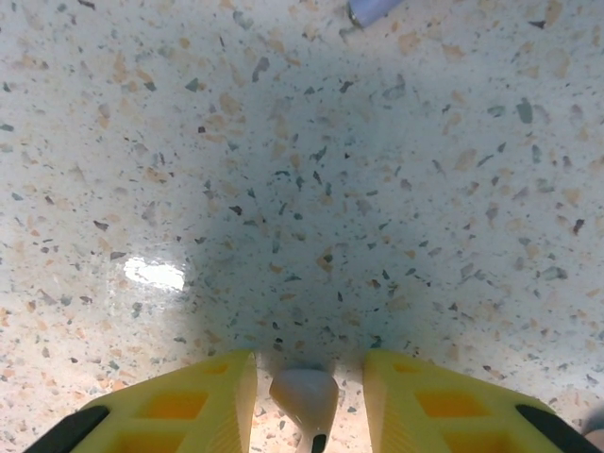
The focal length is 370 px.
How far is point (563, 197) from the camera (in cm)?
8.0
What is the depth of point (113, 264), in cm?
8.5
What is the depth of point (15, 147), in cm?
7.7
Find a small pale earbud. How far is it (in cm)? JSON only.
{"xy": [302, 394], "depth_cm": 8.4}
